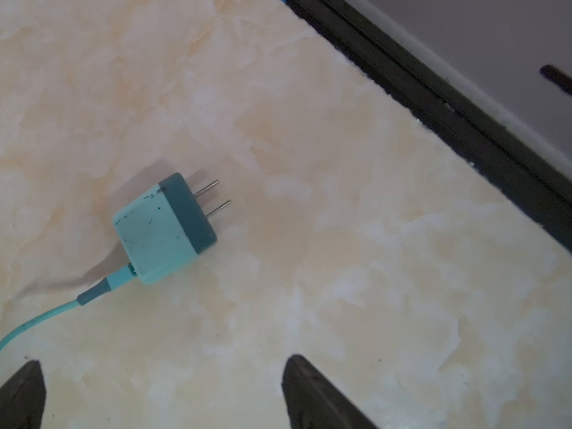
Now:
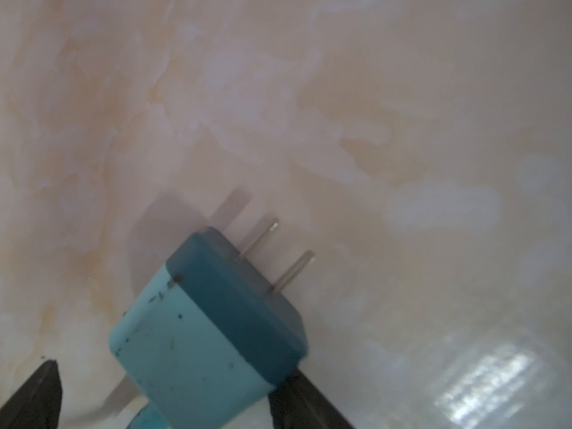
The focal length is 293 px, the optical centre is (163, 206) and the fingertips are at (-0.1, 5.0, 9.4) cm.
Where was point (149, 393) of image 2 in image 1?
[129, 247]
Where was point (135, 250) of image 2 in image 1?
[132, 185]
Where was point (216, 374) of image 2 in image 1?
[169, 241]
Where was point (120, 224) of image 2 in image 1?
[123, 165]
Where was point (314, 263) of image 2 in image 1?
[230, 206]
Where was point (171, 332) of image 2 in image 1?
[152, 216]
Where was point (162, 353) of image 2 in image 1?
[143, 226]
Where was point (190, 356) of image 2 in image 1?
[158, 229]
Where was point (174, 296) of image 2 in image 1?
[158, 197]
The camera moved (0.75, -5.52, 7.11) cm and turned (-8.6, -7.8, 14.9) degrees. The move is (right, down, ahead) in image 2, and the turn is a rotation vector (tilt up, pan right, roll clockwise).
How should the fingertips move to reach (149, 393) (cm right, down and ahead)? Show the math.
In image 1: (129, 247)
Lens distortion: small
With the camera's turn undone = (129, 247) rotated by (8.6, 7.8, -14.9) degrees = (175, 205)
Shift in y = 205 - 393 = -188 px
Pixels from centre = 205 - 206 = -1 px
Depth = (focal length · move down - pixels from centre · move ahead) / shift = (293 · (-5.52) - (-1) · 7.11) / (-188) = (-1617.36 - (-7.11)) / (-188) = -1610.25 / (-188) = 8.6 cm
Right of the camera ≈ -0.4 cm
Down from the camera ≈ 5.1 cm
Offset = (right, down, depth) - fingertips = (-0.4, 5.1, 8.6) - (-0.1, 5.0, 9.4) = (-0.3, 0.1, -0.8) cm
Would closing now pinch that exact spot? yes
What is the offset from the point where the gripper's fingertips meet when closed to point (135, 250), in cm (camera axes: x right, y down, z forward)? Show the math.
In image 1: (132, 185)
Lens distortion: small
With the camera's turn undone = (132, 185) rotated by (8.6, 7.8, -14.9) degrees = (161, 144)
Shift in y = 144 - 250 = -106 px
Pixels from centre = 144 - 206 = -62 px
Depth = (focal length · move down - pixels from centre · move ahead) / shift = (293 · (-5.52) - (-62) · 7.11) / (-106) = (-1617.36 - (-440.82)) / (-106) = -1176.54 / (-106) = 11.1 cm
Right of the camera = (x - centre x) · depth / focal length = (135 - 163) · 11.1 / 293 = -1.1 cm
Down from the camera = (y - centre y) · depth / focal length = (250 - 206) · 11.1 / 293 = 1.7 cm
Offset = (right, down, depth) - fingertips = (-1.1, 1.7, 11.1) - (-0.1, 5.0, 9.4) = (-1.0, -3.3, 1.7) cm
Would closing now pinch that exact spot? no
